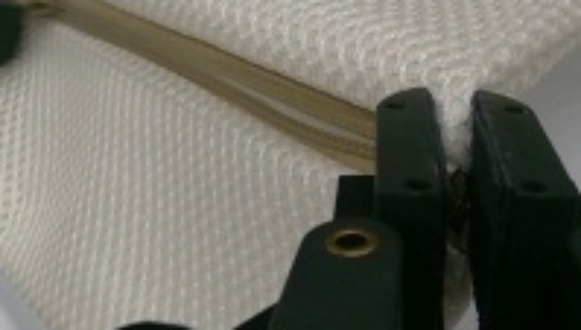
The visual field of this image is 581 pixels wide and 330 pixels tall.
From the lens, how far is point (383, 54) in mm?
129

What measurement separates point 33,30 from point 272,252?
125 millimetres

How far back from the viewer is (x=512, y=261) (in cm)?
7.6

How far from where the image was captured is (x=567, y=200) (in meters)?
0.072

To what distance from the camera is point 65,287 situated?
183 millimetres

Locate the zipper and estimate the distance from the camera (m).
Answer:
(217,71), 0.171 m

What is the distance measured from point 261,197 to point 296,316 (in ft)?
0.302

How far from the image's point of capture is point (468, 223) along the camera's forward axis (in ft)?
0.329

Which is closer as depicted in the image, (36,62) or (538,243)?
(538,243)

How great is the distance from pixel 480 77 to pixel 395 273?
6.3 centimetres

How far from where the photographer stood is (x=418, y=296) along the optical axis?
0.259 ft

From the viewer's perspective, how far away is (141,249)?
174 millimetres

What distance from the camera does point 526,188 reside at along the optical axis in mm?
77

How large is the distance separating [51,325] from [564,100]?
181 millimetres

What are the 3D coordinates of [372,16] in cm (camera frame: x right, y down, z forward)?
(1.9, -3.4, 14.1)

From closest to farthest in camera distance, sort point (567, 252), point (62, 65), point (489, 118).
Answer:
point (567, 252), point (489, 118), point (62, 65)

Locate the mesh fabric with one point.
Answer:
[448, 112]

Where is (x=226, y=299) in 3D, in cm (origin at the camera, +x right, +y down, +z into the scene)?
(-1.4, 3.0, 14.9)

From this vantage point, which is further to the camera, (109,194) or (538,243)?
(109,194)
